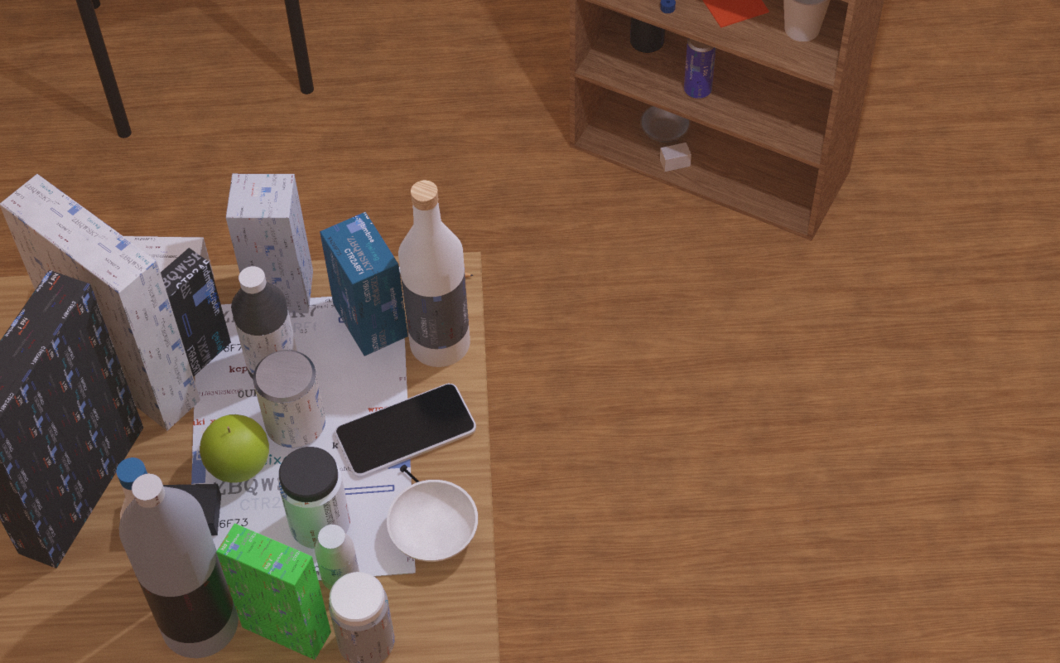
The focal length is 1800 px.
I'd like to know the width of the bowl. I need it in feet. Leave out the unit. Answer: 0.3
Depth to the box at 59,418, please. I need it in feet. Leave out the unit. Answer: 6.5
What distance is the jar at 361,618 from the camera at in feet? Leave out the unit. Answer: 6.3
